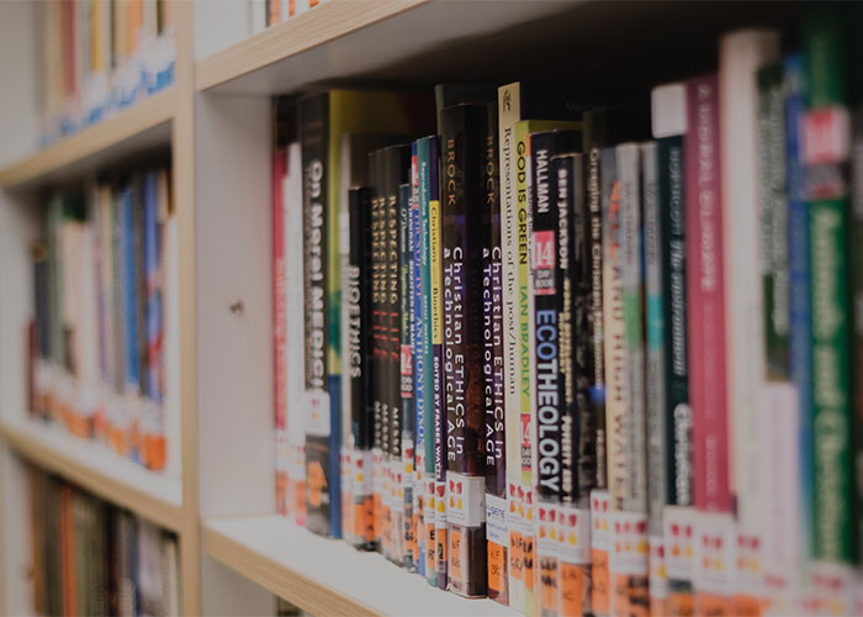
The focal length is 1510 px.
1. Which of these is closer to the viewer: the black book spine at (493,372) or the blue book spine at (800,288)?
blue book spine
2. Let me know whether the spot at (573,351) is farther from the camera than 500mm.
yes
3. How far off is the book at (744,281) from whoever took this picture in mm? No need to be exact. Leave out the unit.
611
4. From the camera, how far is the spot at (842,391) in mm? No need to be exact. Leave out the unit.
582
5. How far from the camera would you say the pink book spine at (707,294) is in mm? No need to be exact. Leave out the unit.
629
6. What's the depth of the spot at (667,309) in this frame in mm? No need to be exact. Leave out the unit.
646
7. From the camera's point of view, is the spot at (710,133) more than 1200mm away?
no
